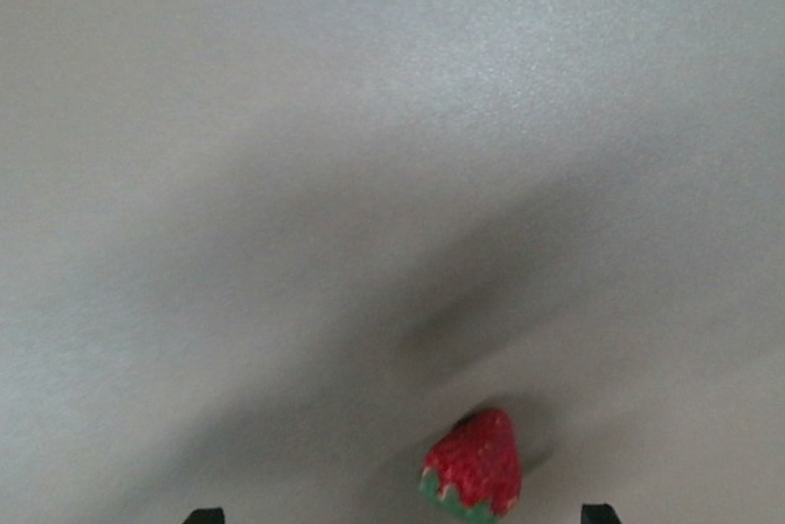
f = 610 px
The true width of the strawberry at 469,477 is 1.3 inches.
